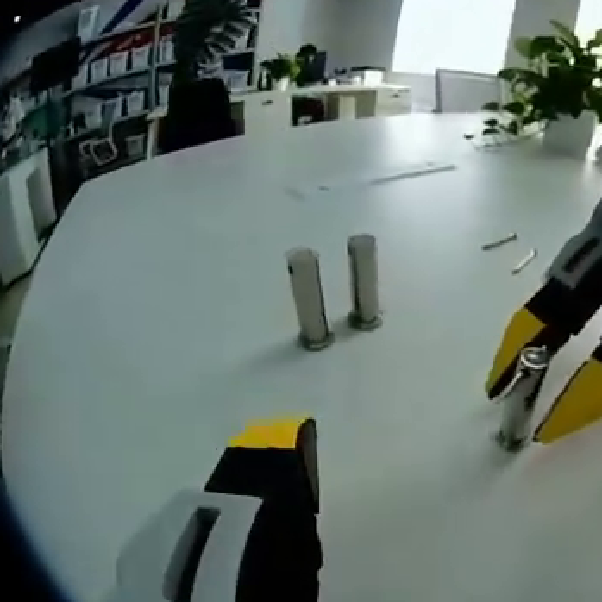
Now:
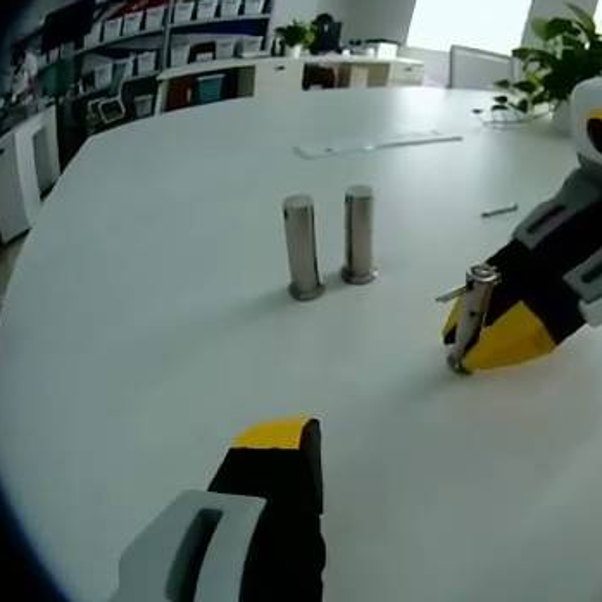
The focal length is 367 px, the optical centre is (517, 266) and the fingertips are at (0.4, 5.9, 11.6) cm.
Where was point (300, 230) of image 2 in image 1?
[306, 283]
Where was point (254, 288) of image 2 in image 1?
[262, 340]
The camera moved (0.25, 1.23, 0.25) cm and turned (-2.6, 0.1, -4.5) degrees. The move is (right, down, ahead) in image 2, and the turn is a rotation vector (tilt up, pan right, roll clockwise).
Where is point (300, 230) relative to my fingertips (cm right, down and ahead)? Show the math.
Match in image 1: (306, 283)
Lens distortion: too large to triangulate
Depth ≈ 18.5 cm
Right of the camera ≈ -12.6 cm
Down from the camera ≈ -2.0 cm
From the fingertips = (right, down, depth) - fingertips = (-12.6, -2.0, 18.5) - (0.4, 5.9, 11.6) = (-13.0, -7.9, 6.9) cm
Between the fingers? no
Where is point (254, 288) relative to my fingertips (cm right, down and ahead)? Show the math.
Match in image 1: (262, 340)
Lens distortion: too large to triangulate
Depth ≈ 20.1 cm
Right of the camera ≈ -17.8 cm
Down from the camera ≈ 1.5 cm
From the fingertips = (right, down, depth) - fingertips = (-17.8, 1.5, 20.1) - (0.4, 5.9, 11.6) = (-18.2, -4.4, 8.5) cm
Between the fingers? no
